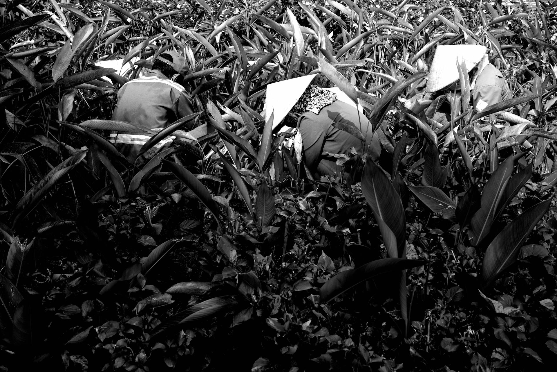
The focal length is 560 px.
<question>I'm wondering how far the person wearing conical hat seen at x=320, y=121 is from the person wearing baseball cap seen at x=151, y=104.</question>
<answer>About 1.10 m</answer>
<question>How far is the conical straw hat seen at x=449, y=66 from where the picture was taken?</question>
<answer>About 3.14 m</answer>
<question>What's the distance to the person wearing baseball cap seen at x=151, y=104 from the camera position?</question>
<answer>About 3.48 m</answer>
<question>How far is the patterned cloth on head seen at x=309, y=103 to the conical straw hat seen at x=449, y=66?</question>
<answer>About 0.81 m</answer>
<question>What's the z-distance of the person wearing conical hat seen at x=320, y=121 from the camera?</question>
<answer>About 3.09 m</answer>
